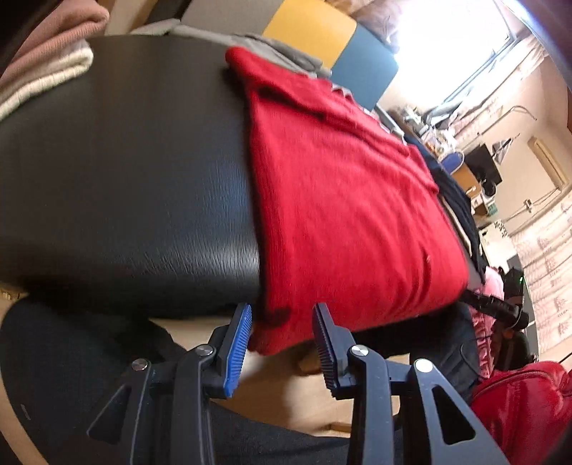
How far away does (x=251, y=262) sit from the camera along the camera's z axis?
0.129 meters

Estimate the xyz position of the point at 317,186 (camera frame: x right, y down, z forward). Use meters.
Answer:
(0.031, -0.051, 0.180)

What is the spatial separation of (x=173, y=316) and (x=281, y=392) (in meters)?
0.591

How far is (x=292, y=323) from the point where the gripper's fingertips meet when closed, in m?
0.024

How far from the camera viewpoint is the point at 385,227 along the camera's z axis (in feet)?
0.662

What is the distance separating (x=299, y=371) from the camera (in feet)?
2.007

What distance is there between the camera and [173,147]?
5.32 inches

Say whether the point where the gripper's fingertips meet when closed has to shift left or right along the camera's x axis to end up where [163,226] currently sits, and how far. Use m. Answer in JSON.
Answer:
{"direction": "left", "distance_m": 0.065}

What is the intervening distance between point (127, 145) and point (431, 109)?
2.157 metres

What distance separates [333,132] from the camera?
0.834 ft

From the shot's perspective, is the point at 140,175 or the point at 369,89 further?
the point at 369,89

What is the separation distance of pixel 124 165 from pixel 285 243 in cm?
12.1

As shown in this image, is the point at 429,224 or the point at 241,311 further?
the point at 429,224

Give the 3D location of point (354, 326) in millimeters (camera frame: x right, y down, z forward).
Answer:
(66, 72, 183)

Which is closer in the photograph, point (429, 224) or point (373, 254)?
point (373, 254)

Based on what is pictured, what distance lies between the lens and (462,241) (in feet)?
1.611

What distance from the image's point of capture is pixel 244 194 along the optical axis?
0.147 meters

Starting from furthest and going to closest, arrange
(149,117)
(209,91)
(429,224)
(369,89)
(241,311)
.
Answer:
(369,89)
(429,224)
(209,91)
(149,117)
(241,311)

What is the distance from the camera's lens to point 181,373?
2.42 inches

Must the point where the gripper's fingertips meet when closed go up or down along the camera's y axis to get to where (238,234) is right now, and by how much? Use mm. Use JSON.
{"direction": "up", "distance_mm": 42}

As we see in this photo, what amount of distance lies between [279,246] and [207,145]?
0.099 metres

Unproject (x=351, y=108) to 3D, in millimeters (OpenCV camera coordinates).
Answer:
(130, -260, 337)

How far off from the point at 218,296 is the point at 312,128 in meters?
0.217

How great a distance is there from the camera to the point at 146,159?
0.393 feet

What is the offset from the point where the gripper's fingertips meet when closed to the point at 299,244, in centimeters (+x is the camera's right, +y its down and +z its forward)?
(1.2, -3.7, 1.5)

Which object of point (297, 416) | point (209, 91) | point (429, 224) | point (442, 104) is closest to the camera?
point (209, 91)

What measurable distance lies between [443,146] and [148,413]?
208.6 cm
